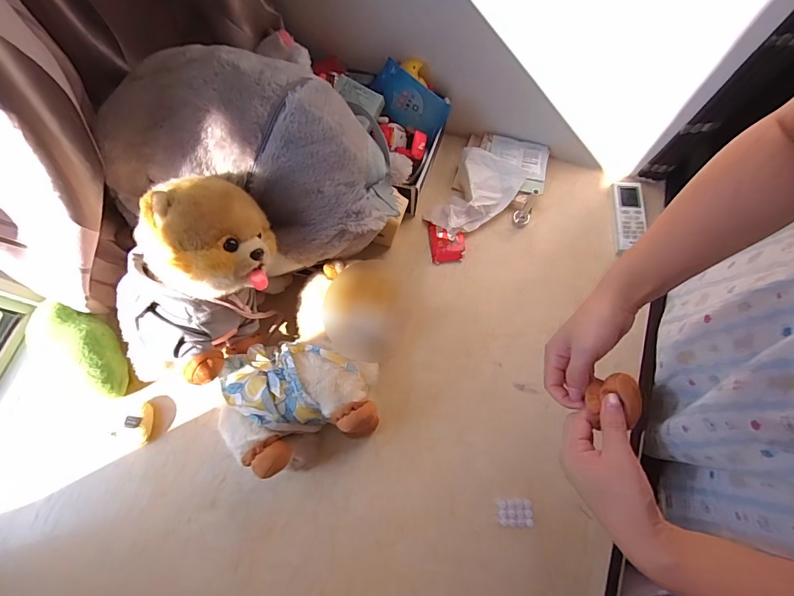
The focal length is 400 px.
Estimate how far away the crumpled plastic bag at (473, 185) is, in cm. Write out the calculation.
Edge pixels: (499, 157), (454, 236)
Physical size ≈ 15.3 cm
Size in pixels = √((499 − 454)² + (236 − 157)²) = 91 px
Distance = focal length × physical size ÷ size in pixels = 400 × 15.3 ÷ 91 = 67.3 cm
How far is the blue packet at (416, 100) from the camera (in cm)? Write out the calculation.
Edge pixels: (375, 75), (443, 126)
Physical size ≈ 12.8 cm
Size in pixels = √((443 − 375)² + (126 − 75)²) = 85 px
Distance = focal length × physical size ÷ size in pixels = 400 × 12.8 ÷ 85 = 60.2 cm
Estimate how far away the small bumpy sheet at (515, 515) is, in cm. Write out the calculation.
Edge pixels: (497, 513), (533, 513)
Physical size ≈ 4.8 cm
Size in pixels = 533 − 497 = 36 px
Distance = focal length × physical size ÷ size in pixels = 400 × 4.8 ÷ 36 = 53.3 cm
